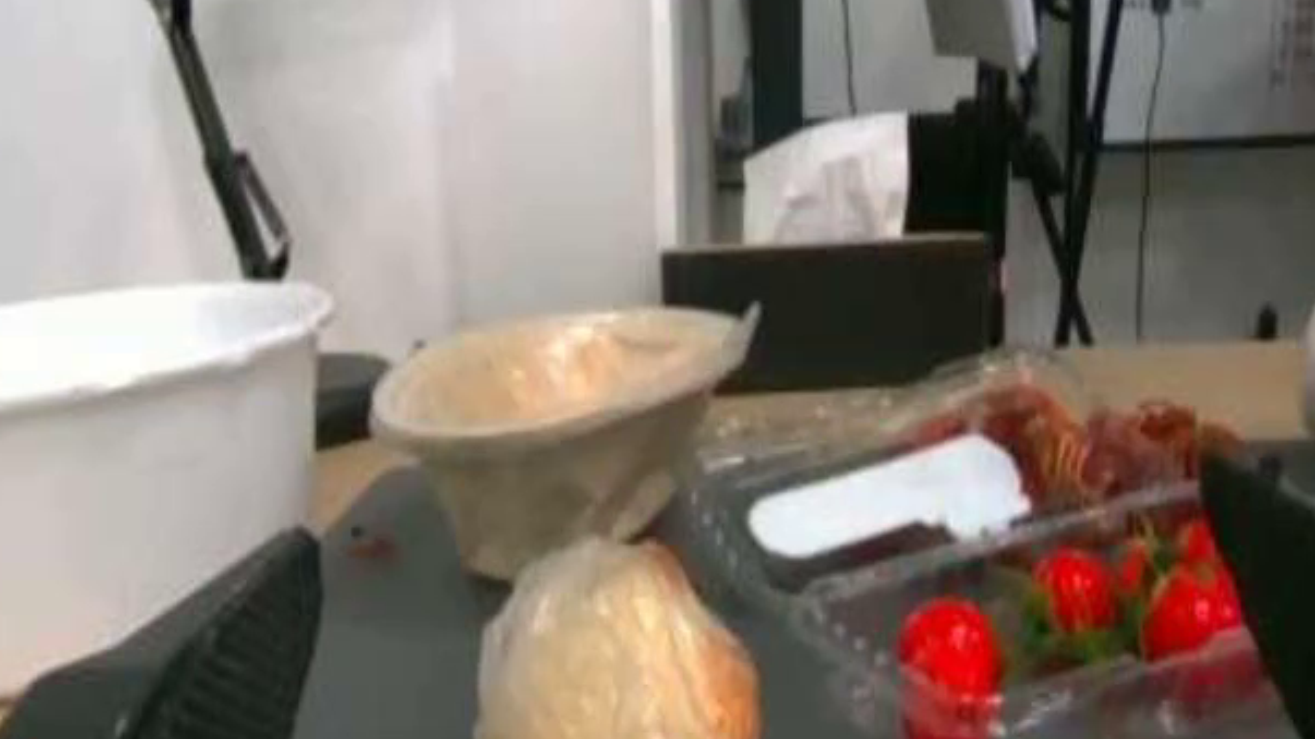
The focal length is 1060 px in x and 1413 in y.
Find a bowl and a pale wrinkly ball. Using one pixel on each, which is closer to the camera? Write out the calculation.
Bowl: pixel (7, 485), depth ≈ 36.1 cm
Pale wrinkly ball: pixel (618, 698), depth ≈ 26.4 cm
Comparison: 26.4 < 36.1
Closer: pale wrinkly ball
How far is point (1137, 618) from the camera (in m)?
0.349
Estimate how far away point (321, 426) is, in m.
0.674
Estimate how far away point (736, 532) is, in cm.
41.8
